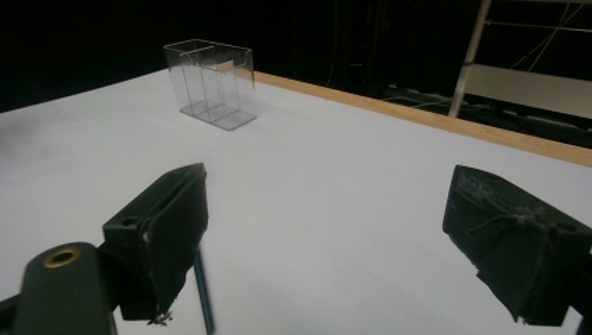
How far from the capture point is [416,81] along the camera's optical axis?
2157 mm

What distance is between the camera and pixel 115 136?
424mm

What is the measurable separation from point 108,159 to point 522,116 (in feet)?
7.33

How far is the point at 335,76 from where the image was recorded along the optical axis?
163.1cm

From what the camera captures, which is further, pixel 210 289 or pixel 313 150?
pixel 313 150

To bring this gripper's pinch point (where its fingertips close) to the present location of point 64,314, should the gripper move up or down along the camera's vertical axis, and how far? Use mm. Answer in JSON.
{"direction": "down", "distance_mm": 16}

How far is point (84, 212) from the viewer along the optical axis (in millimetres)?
295

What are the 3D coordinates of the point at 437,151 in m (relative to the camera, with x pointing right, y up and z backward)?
(0.175, 0.019, -0.372)

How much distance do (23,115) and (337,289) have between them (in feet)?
1.87

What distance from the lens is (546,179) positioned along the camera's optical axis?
0.32 m

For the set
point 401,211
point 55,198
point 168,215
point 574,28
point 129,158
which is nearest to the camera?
point 168,215

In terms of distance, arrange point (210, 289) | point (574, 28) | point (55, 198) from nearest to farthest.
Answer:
point (210, 289) → point (55, 198) → point (574, 28)

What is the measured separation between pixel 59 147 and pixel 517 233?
494 mm

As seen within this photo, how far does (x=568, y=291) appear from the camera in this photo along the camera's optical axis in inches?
2.52

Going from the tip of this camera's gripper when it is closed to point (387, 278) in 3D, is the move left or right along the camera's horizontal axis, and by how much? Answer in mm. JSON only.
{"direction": "right", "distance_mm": 60}

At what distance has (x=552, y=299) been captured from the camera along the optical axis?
6.5 cm

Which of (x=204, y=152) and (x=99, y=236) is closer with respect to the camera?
(x=99, y=236)

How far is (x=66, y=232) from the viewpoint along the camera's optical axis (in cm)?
27.4

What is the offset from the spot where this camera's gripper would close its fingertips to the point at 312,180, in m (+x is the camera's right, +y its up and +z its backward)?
(0.009, -0.008, -0.217)

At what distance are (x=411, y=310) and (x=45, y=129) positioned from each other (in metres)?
0.53

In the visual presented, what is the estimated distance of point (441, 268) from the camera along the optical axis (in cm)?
23.2

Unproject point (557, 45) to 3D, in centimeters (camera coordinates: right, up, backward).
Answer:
(129.3, 60.1, -148.7)

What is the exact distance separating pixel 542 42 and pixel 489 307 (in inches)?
74.11

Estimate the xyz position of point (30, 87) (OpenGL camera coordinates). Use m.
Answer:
(-0.749, 0.226, -0.850)

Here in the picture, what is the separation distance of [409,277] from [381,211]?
0.07 metres

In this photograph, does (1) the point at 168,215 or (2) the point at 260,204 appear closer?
(1) the point at 168,215

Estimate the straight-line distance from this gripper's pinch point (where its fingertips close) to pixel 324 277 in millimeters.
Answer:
141
